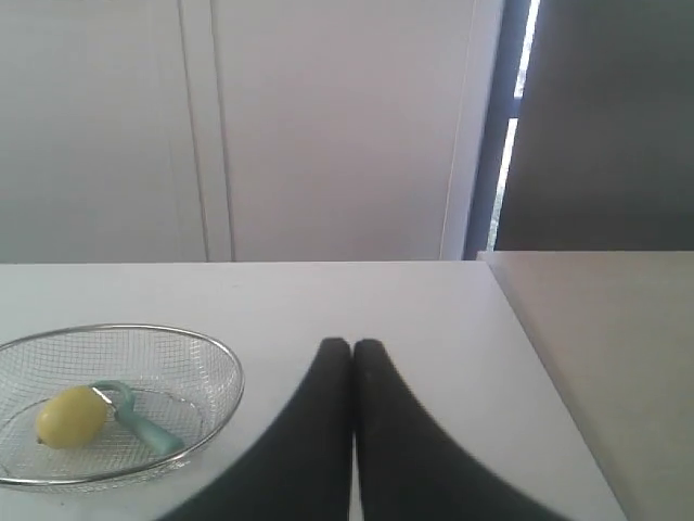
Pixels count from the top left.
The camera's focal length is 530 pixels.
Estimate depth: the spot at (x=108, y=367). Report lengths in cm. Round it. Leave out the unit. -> 64
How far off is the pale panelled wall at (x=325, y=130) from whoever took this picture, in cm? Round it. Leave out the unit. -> 125
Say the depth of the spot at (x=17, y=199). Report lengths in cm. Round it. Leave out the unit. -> 129
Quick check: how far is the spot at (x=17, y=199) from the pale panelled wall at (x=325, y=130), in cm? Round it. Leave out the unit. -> 75
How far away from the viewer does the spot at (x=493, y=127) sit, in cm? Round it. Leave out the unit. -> 128
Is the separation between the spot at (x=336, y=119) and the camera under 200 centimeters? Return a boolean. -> true
